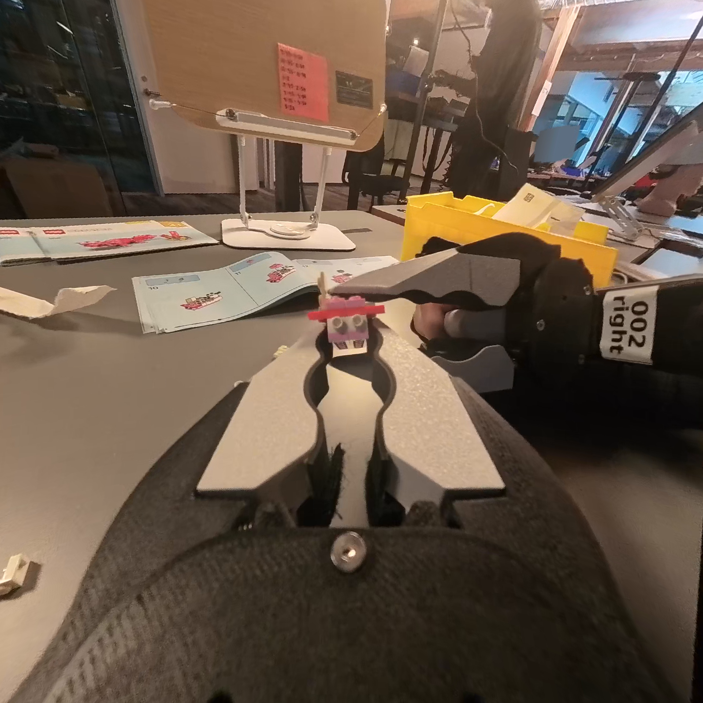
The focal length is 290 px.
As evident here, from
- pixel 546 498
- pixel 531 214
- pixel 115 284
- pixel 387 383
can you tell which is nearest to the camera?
pixel 546 498

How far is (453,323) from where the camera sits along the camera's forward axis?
190 millimetres

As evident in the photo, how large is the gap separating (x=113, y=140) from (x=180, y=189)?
0.689m

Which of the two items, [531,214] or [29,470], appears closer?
[29,470]

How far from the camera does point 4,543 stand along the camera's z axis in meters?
0.132

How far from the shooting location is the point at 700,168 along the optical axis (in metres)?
1.431

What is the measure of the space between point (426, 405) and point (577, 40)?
7465 millimetres

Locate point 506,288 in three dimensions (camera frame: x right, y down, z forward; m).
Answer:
(0.081, -0.033, 0.154)

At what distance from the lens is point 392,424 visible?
79mm

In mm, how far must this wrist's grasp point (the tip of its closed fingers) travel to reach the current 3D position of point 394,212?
765

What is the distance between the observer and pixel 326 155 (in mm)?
512

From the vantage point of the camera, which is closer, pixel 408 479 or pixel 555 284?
pixel 408 479

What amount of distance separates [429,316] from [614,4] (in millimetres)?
7240

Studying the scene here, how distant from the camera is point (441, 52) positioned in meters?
4.694

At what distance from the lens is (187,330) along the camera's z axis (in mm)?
277

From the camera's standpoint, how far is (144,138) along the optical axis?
9.912 feet

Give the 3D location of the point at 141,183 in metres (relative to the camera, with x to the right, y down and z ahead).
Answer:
(-2.358, -1.886, 3.306)

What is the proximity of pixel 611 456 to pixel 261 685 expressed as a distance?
283 millimetres

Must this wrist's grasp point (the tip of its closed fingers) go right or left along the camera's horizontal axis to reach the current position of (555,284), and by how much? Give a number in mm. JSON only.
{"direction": "right", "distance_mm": 113}

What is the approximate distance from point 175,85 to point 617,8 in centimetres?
709.3

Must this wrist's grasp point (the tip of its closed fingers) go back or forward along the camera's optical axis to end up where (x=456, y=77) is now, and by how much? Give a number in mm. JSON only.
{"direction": "forward", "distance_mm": 1450}

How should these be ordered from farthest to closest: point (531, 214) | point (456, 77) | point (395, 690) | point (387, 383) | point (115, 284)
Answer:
point (456, 77), point (531, 214), point (115, 284), point (387, 383), point (395, 690)

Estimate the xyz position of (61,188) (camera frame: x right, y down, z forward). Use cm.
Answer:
(-196.9, -110.6, 200.4)

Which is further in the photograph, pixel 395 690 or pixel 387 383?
pixel 387 383

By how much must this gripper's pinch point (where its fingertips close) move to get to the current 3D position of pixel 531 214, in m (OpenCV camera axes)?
(0.279, -0.198, 0.306)

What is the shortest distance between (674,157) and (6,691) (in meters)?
2.415

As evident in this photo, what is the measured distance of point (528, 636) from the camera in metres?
0.042
